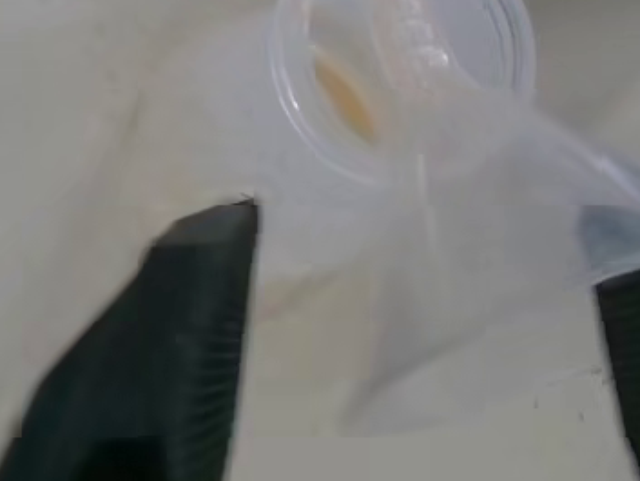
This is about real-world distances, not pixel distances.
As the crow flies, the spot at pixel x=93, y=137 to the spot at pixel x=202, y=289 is 16.8 cm.
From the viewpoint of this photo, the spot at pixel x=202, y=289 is 7.6 cm away.
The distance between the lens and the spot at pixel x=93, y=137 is 22.9 cm.
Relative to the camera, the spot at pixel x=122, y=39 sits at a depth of 23.1 cm.
